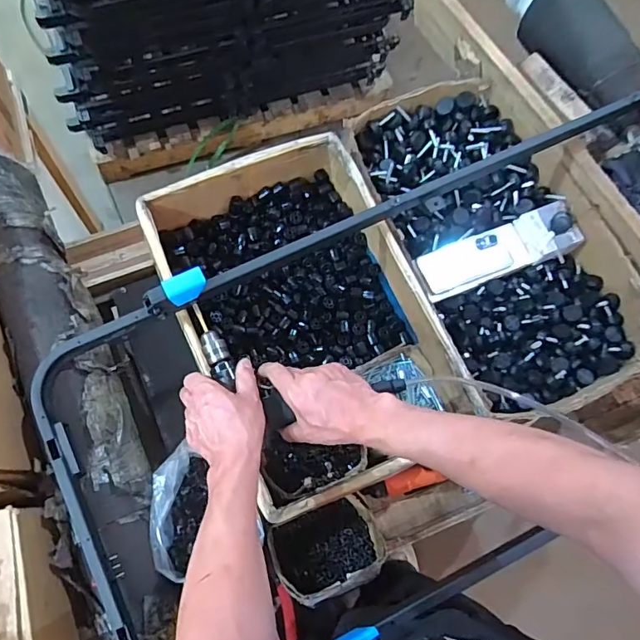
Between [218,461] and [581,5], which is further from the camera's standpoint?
[581,5]

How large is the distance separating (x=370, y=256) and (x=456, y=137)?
0.299 metres

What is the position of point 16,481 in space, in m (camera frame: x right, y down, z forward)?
(-0.398, 0.212, 0.570)

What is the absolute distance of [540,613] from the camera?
1.592 metres

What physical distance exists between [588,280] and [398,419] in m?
0.554

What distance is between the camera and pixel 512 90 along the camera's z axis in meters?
0.920

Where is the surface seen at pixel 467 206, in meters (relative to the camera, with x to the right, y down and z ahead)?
(0.264, -0.201, 0.924)

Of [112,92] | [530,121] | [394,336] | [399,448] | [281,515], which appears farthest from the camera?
[112,92]

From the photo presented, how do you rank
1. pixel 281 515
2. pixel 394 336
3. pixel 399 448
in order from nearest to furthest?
pixel 399 448, pixel 281 515, pixel 394 336

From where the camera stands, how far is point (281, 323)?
33.18 inches

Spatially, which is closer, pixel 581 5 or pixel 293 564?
pixel 293 564

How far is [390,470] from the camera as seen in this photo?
0.630 m

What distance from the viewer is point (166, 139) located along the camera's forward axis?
1.675 metres

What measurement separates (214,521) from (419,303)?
0.436m

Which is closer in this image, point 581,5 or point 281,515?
point 281,515

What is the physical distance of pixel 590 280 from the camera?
2.925 feet

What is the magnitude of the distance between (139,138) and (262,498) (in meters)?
1.469

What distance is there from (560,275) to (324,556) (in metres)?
0.648

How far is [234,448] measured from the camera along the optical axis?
1.698ft

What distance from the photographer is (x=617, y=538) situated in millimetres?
384

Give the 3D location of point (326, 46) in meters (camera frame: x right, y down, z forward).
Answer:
(0.010, -0.996, 1.868)

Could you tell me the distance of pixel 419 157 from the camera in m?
0.941

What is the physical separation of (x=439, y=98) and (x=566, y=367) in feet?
1.754
